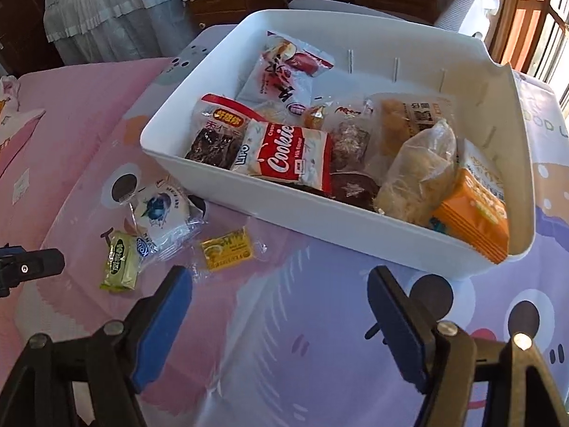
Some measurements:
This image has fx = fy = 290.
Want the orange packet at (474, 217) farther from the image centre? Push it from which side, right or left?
Left
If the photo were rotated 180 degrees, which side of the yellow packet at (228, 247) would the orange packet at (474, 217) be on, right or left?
Left
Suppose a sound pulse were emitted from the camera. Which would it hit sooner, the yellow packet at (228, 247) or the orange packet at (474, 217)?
The orange packet
